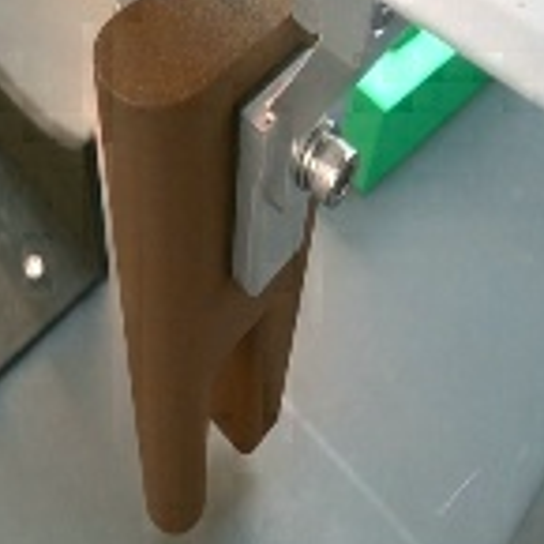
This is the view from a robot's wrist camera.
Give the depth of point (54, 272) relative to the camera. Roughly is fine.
296 mm
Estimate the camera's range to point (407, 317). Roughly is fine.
322 mm
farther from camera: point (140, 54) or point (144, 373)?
point (144, 373)
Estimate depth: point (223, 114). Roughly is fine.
116 mm
